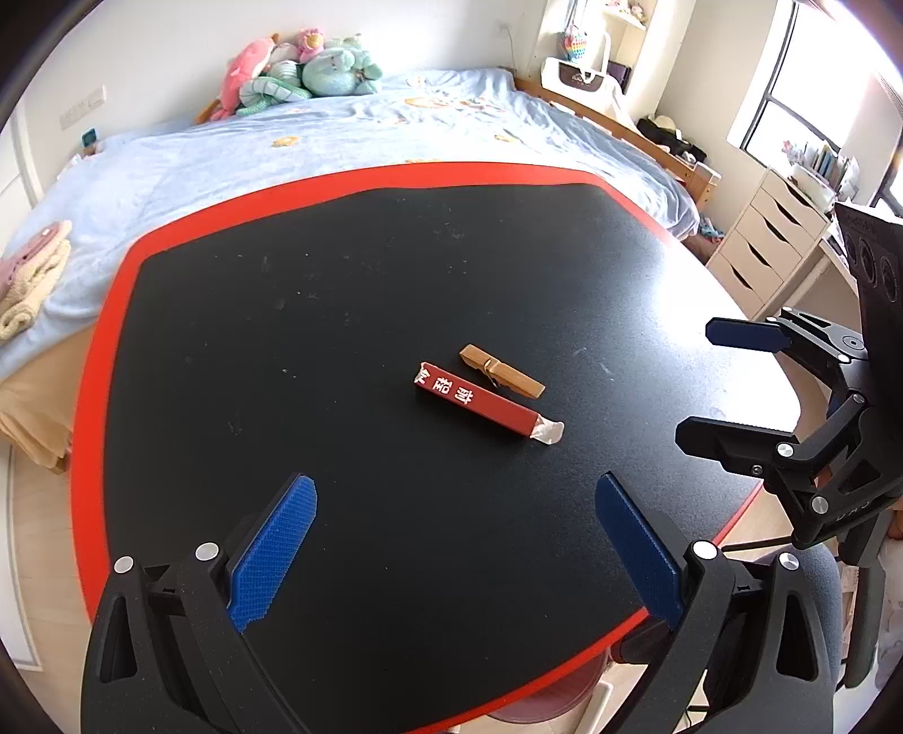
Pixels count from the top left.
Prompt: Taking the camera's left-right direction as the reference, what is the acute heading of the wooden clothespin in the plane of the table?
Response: 38°

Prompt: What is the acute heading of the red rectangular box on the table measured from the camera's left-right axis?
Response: 21°

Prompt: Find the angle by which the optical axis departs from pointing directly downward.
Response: 35°

